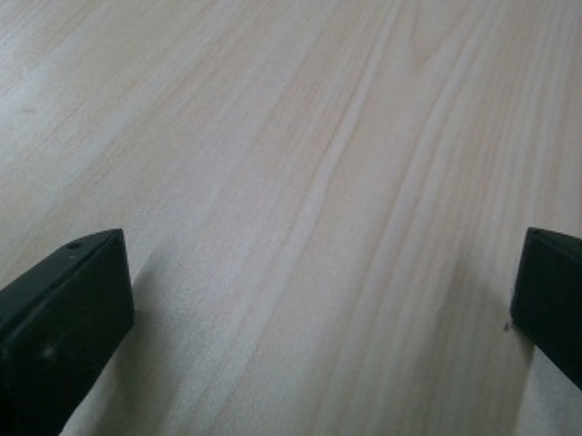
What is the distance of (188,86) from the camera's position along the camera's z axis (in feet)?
0.428

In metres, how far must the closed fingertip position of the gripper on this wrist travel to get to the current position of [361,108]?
0.048

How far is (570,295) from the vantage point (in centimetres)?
7.2

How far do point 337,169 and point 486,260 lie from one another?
0.048 meters

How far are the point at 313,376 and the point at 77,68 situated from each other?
12.5 cm

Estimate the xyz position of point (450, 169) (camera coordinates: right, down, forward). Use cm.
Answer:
(4.8, -1.4, 11.9)

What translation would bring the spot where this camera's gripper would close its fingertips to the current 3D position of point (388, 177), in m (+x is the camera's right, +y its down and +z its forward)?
(0.022, -0.020, 0.003)

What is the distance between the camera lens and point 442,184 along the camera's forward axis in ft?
0.383

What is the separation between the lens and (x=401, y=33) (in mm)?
146

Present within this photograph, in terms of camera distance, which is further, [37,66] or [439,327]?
[37,66]

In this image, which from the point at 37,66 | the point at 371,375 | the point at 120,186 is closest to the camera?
the point at 371,375

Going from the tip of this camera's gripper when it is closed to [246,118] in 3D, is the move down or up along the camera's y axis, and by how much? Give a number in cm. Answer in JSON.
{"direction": "up", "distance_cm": 3.9}

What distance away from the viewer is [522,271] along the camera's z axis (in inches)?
3.29

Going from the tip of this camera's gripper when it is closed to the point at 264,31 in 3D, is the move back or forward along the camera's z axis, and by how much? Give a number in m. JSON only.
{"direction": "forward", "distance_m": 0.030}

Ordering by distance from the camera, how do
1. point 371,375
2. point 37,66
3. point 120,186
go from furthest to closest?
point 37,66
point 120,186
point 371,375

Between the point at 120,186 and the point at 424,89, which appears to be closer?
the point at 120,186

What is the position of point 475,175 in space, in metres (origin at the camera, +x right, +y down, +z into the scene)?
(0.055, -0.013, 0.119)

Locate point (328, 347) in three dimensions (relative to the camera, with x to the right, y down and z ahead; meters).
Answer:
(0.009, 0.031, 0.095)

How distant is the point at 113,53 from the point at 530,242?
0.139 metres

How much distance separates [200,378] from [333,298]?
37 millimetres

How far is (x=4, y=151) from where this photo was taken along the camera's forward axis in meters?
0.116

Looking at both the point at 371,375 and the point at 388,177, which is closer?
the point at 371,375

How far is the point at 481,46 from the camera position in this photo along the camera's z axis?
0.144 metres

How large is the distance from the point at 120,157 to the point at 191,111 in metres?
0.026

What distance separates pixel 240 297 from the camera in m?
0.100

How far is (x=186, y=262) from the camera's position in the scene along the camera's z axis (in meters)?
0.103
